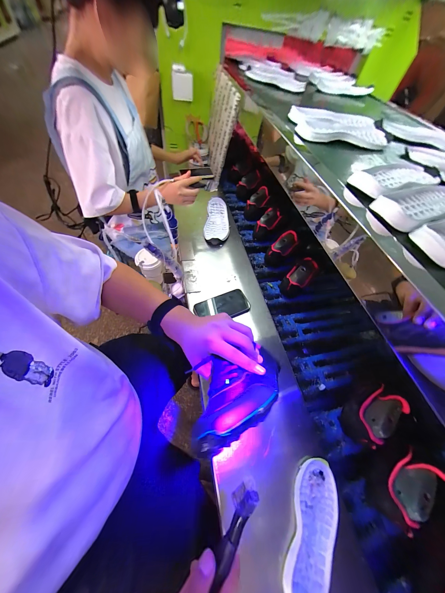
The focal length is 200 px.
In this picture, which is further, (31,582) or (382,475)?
(382,475)

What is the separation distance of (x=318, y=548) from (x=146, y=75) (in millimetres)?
1582

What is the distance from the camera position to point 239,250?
0.81 m

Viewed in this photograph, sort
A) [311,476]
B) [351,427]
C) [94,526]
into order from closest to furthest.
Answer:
[94,526] → [311,476] → [351,427]

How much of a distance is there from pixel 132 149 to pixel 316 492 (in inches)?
39.61

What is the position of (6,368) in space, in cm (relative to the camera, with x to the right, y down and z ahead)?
(-23.0, 7.7, 21.4)

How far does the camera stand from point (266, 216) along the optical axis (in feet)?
2.64

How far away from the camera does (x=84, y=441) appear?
291mm

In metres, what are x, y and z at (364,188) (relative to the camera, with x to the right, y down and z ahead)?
(0.276, -0.210, 0.388)

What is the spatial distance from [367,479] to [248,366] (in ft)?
1.52

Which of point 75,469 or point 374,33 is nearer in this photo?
point 75,469

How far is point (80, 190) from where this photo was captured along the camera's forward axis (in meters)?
0.61

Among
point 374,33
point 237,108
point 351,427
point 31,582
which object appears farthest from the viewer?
point 374,33

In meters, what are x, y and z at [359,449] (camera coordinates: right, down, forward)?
(0.330, 0.370, 0.485)

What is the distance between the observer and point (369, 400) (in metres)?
0.47

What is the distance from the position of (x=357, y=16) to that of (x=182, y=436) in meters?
2.19

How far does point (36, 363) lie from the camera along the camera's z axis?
0.25 meters

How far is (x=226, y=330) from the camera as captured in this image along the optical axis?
0.30 m

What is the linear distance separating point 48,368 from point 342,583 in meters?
0.60

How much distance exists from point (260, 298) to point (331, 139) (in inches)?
19.09

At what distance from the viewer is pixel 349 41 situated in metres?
0.92

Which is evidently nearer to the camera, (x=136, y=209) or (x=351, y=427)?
(x=351, y=427)

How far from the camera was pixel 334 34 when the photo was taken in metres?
0.96
